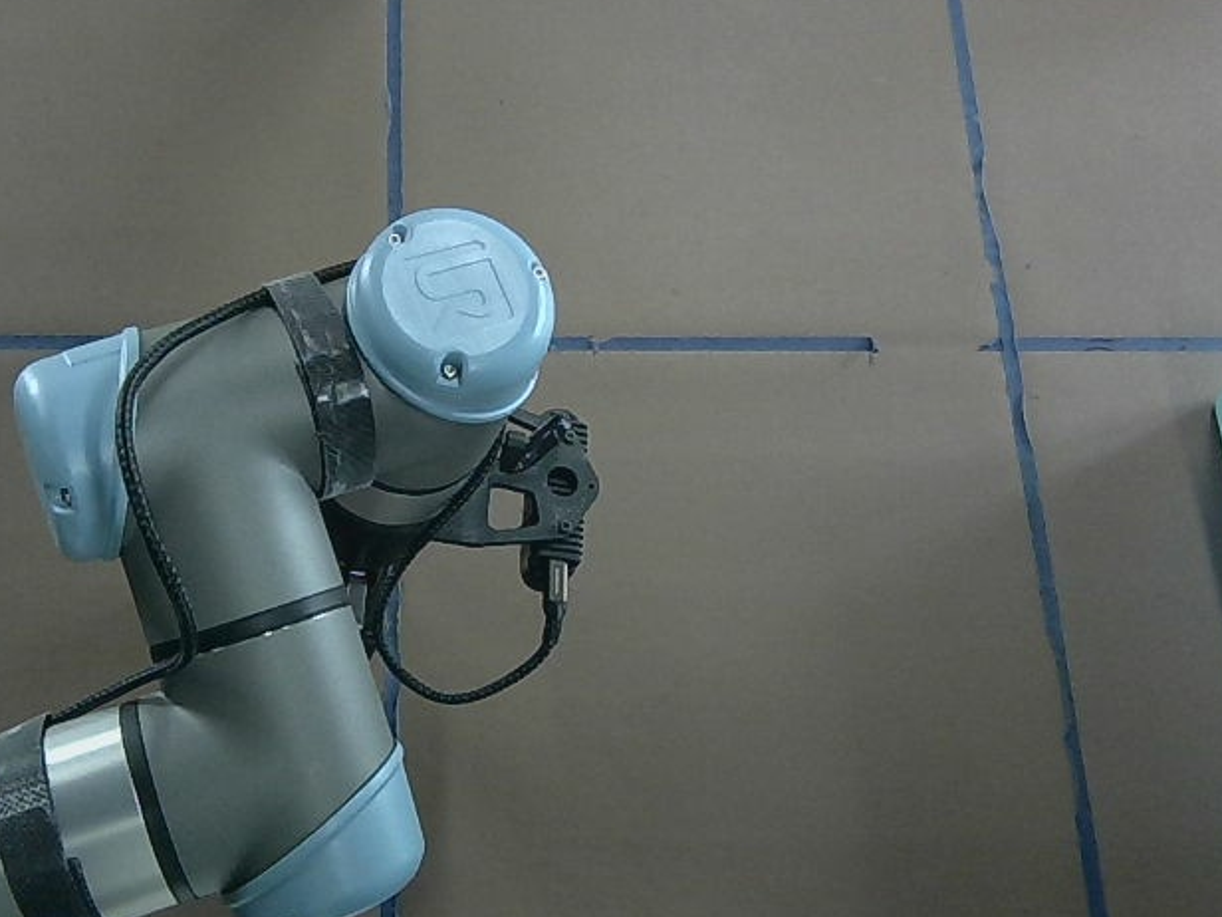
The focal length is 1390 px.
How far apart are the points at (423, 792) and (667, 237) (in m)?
0.41
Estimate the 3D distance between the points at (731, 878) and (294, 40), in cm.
63.3
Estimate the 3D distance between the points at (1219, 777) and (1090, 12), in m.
0.55
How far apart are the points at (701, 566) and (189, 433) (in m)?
0.45
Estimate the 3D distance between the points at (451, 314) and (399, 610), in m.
0.37
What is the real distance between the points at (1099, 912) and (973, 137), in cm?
51.5
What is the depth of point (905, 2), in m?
1.00
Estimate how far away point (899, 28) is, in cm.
98.9
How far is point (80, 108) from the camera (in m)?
0.96
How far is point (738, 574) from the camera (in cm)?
84.8
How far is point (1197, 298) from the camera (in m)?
0.92
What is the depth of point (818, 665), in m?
0.82
